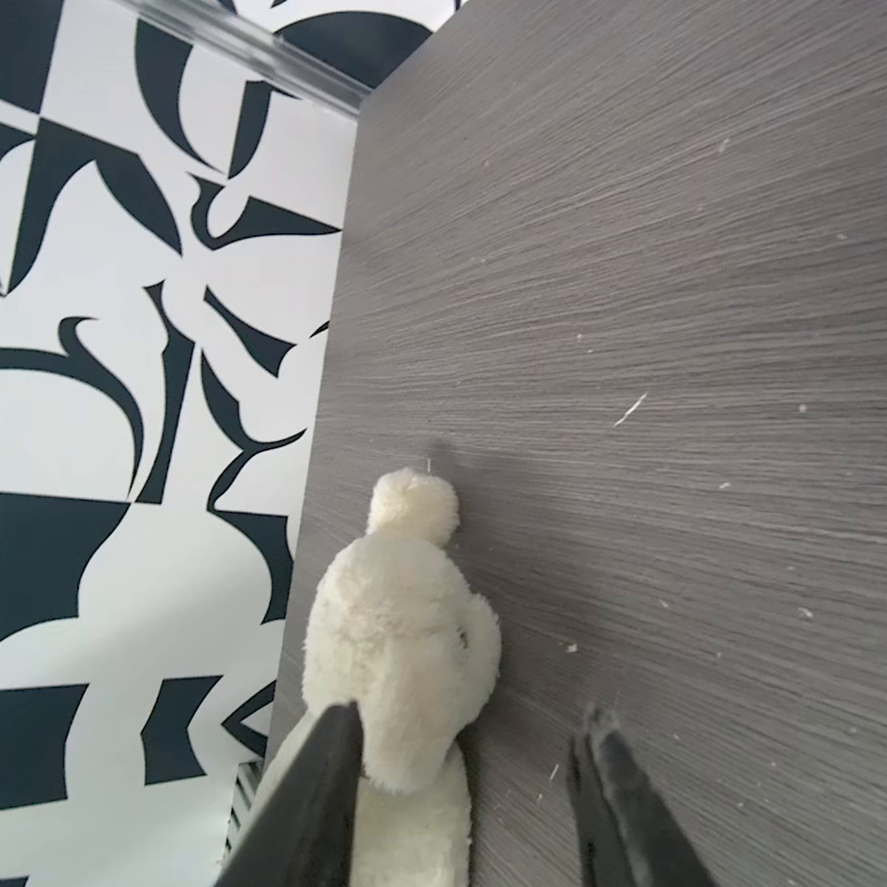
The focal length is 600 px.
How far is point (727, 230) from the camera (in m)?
0.272
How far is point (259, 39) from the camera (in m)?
0.645
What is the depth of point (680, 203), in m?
0.297
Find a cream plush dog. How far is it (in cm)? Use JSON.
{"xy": [404, 639], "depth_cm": 28.3}
